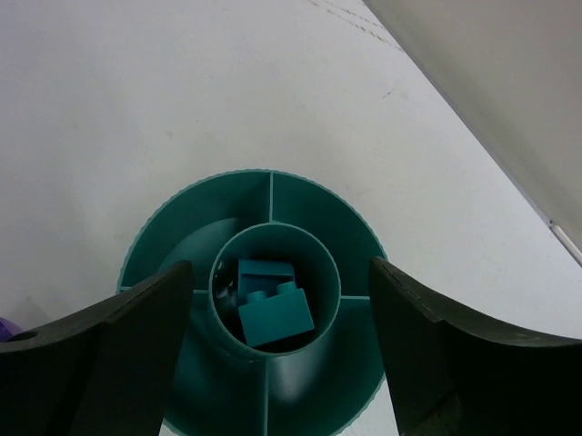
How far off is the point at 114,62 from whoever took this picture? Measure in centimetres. 32.8 centimeters
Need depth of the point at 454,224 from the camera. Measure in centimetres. 35.0 centimeters
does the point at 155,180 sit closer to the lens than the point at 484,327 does No
